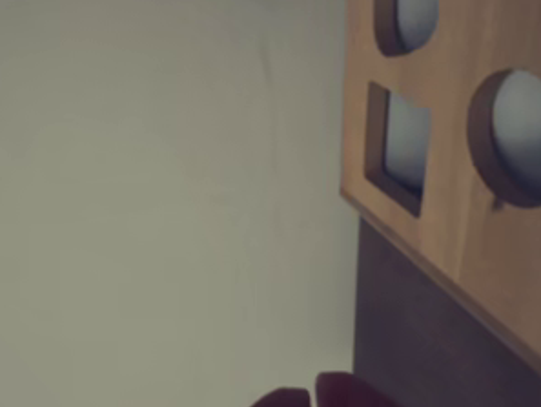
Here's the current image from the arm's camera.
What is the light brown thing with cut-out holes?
A wooden shape-sorter box.

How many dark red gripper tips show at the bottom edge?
Two.

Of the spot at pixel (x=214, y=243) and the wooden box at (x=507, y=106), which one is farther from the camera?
The spot at pixel (x=214, y=243) is farther.

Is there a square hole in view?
Yes, there is a square hole in view.

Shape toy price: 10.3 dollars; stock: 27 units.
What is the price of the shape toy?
The shape toy costs 10.3 dollars.

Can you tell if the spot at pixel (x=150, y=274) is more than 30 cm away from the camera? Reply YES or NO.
YES.

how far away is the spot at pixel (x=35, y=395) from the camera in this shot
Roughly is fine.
I'd say 69 cm.

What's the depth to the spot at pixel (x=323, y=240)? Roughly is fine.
Approximately 68 cm.

